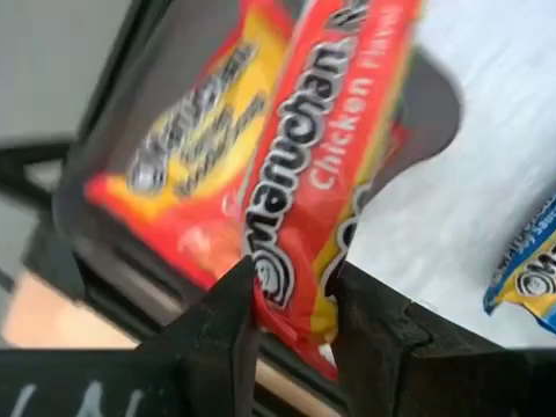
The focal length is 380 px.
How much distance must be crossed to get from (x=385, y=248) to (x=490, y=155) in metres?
0.09

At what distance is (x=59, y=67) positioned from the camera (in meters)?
1.10

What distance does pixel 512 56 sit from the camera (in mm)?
222

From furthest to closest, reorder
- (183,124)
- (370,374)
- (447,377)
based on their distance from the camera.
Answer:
(183,124) → (370,374) → (447,377)

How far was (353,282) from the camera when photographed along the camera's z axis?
0.09 m

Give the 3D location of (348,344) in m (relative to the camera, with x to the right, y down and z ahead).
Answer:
(0.015, 0.030, 0.083)

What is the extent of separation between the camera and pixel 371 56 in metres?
0.08

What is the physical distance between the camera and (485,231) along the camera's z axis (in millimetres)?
249

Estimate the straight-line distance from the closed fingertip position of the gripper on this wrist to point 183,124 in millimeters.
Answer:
111

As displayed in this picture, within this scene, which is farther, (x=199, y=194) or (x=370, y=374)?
(x=199, y=194)

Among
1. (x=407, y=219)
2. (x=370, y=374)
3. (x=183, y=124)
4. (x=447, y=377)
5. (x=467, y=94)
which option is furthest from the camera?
(x=407, y=219)

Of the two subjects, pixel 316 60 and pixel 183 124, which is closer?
pixel 316 60

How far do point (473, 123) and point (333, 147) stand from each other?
0.620 feet

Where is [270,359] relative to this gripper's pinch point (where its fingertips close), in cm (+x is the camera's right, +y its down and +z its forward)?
(-1.0, 9.4, 17.3)

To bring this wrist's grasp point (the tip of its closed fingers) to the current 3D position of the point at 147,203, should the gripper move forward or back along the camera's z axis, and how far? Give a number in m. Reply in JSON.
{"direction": "forward", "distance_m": 0.084}

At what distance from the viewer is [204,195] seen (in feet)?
0.62

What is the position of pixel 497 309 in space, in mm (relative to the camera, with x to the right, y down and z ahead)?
(149, 69, 261)

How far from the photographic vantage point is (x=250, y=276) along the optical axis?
0.09m

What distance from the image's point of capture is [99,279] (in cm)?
28.9

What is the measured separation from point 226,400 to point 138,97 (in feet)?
0.56

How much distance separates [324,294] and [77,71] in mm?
1258

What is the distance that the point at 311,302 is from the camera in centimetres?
8.3

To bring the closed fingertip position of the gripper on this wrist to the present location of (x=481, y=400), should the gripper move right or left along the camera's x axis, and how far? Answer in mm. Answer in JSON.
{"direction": "right", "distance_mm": 18}

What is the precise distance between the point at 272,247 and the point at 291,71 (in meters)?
0.04

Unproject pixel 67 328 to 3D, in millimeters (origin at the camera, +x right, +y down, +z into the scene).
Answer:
(-188, 108, 323)

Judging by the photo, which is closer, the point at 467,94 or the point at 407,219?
the point at 467,94

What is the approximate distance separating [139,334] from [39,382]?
285mm
